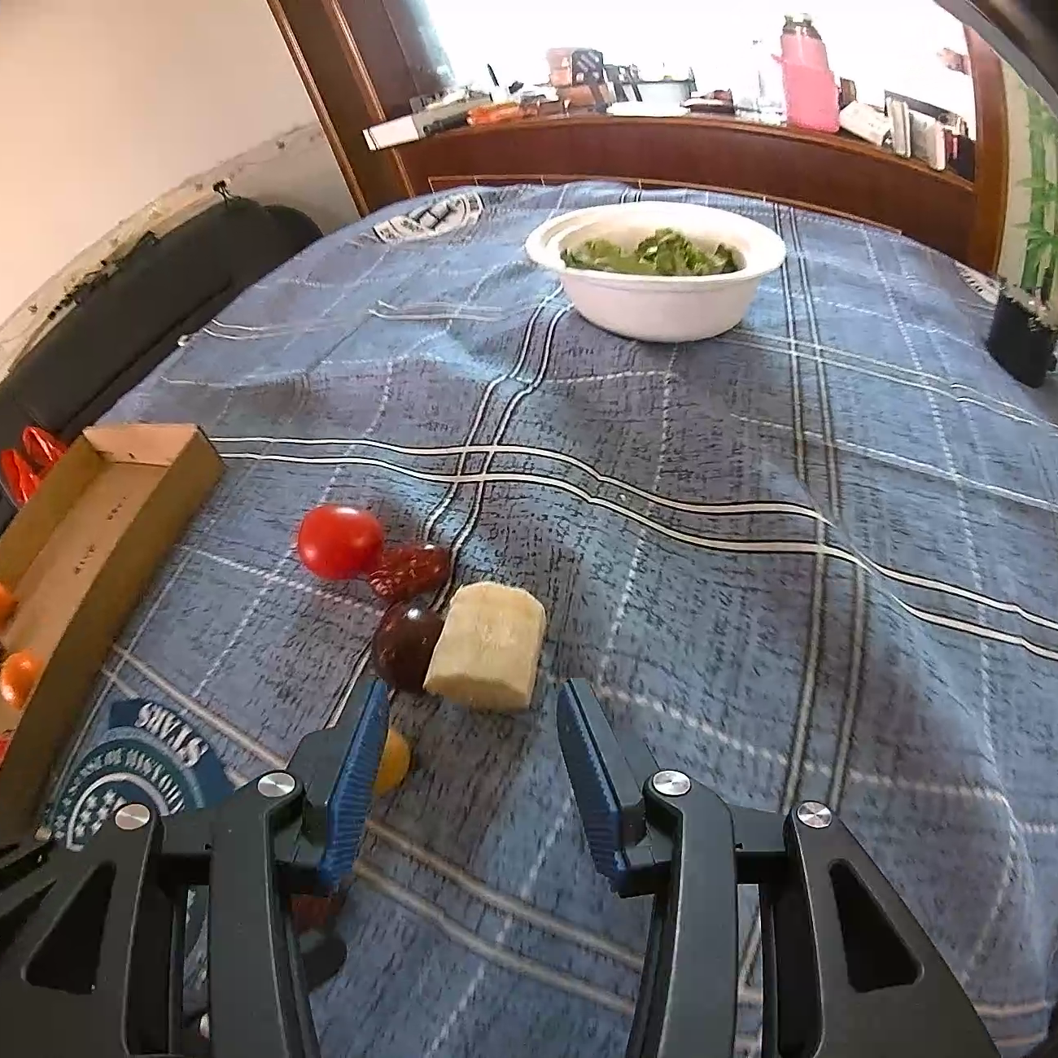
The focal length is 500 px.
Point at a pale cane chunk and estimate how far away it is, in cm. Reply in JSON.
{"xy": [486, 655], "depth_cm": 13.8}
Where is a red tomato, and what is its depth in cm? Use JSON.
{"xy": [341, 541], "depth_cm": 18.9}
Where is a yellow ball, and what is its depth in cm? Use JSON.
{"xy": [391, 780], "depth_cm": 14.0}
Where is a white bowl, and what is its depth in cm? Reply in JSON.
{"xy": [635, 306], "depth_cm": 21.9}
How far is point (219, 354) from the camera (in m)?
0.41
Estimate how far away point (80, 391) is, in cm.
89.5
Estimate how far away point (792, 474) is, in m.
0.17
